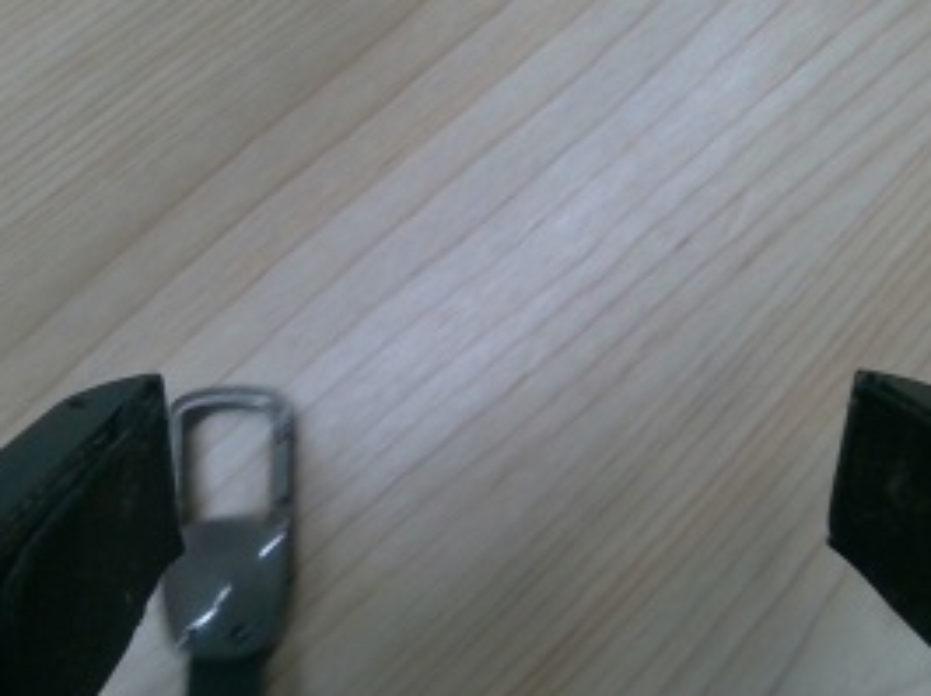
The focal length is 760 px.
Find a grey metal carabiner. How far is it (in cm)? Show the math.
Position in the image: (225, 585)
Opposite edges: (229, 389), (229, 659)
Apparent span = 659 − 389 = 270 px
True span ≈ 4.3 cm
Distance = focal length × true span / apparent span = 760 × 4.3 / 270 = 12.1 cm
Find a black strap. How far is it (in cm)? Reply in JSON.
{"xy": [225, 683], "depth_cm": 11.9}
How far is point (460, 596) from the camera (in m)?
0.123
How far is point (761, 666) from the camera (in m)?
0.119
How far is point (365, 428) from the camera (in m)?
0.129
